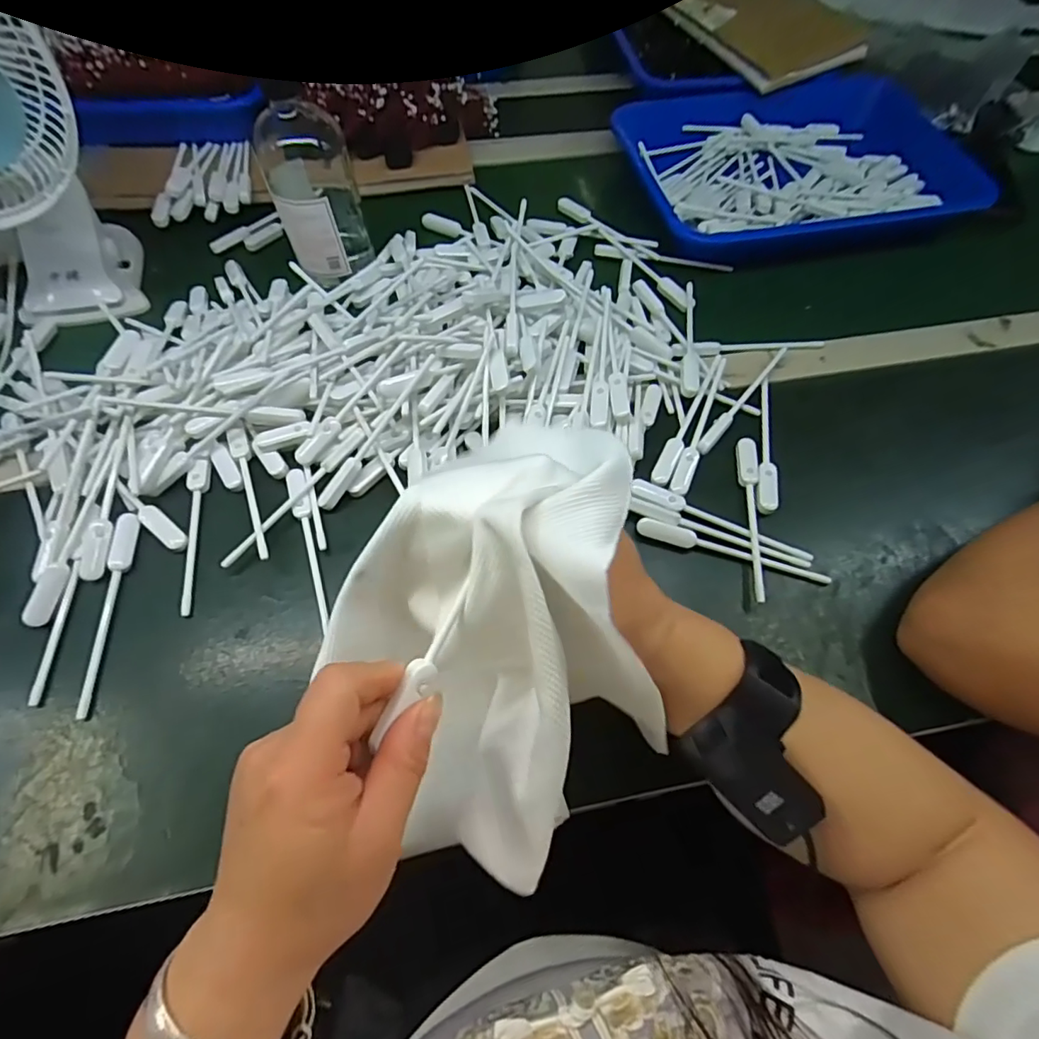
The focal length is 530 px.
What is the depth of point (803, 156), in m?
0.598
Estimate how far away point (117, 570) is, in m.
0.360
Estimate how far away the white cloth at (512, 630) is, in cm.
26.5
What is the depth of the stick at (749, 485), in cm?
40.8
